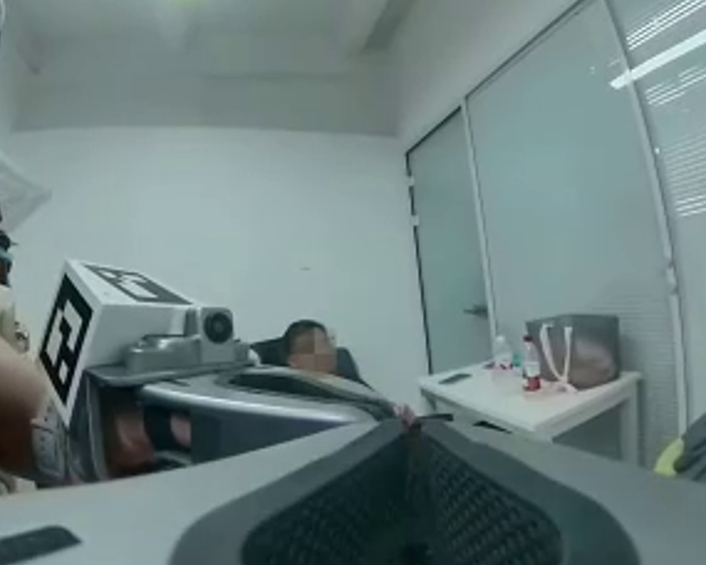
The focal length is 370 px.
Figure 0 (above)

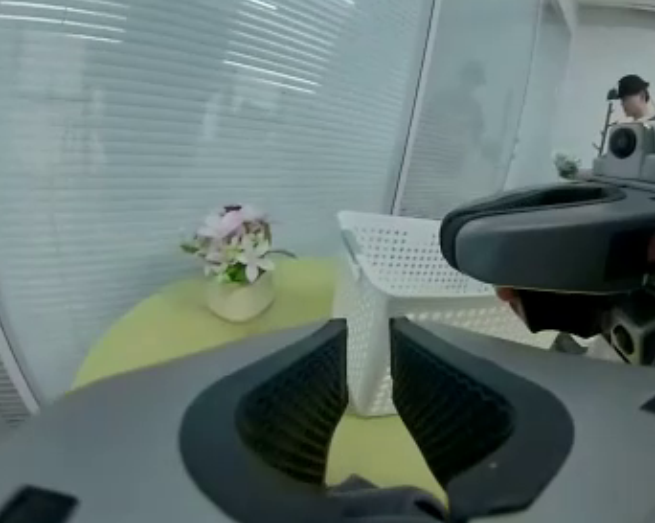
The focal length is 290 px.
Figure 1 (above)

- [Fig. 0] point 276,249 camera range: 2.9m
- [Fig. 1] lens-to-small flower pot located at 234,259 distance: 0.4m
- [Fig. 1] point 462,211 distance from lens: 0.1m
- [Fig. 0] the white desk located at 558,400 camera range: 1.2m
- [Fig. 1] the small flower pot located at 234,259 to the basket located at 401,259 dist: 0.3m
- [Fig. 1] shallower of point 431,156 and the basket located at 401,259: the basket located at 401,259
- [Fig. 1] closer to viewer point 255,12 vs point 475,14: point 255,12
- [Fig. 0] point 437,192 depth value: 2.7m
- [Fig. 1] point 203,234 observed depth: 0.4m
